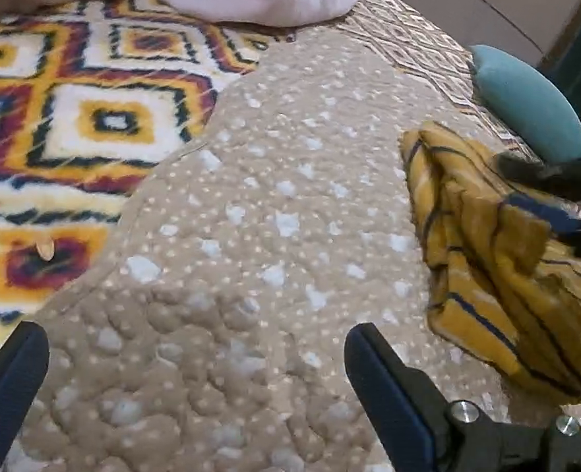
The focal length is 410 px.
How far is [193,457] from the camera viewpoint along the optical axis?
0.124 m

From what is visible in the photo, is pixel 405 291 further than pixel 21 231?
Yes

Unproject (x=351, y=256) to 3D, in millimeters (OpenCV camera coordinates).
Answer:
(38, 13, 248)

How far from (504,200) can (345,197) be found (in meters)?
0.111

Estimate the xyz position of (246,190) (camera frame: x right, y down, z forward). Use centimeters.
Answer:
(-2.5, -2.7, 23.6)

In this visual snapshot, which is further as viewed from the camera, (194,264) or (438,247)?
(438,247)

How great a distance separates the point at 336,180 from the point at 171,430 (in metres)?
0.208

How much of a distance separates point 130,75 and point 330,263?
19.4 centimetres

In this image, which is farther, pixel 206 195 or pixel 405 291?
pixel 405 291

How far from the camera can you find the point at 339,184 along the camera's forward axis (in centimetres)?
28.8

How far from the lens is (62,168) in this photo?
7.38 inches

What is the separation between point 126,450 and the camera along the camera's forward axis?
11.3 cm

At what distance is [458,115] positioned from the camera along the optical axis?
1.992 feet

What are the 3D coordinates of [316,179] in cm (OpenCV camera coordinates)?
(1.8, -3.8, 27.8)

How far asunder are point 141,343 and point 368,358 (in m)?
0.087

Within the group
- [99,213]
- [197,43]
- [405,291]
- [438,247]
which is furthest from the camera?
[197,43]

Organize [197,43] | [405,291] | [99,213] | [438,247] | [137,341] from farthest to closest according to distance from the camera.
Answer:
[197,43] > [438,247] > [405,291] > [99,213] > [137,341]

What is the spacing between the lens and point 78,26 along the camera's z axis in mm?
279

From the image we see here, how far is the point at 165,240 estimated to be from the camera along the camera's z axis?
18.1cm

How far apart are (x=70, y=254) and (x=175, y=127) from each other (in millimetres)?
125

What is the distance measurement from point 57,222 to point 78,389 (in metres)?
0.085

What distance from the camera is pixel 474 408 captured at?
0.078 m

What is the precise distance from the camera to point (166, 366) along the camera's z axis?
0.465 feet
